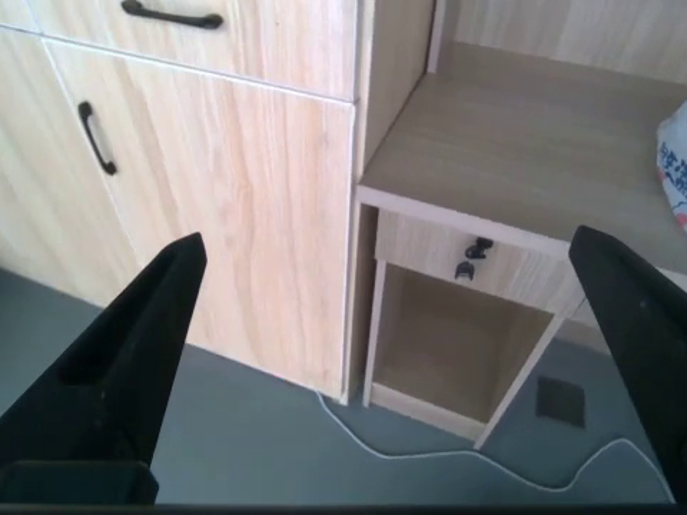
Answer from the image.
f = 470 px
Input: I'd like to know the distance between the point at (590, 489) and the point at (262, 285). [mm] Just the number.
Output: 795
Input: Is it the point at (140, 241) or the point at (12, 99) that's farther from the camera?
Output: point at (140, 241)
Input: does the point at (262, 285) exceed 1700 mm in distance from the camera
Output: nope
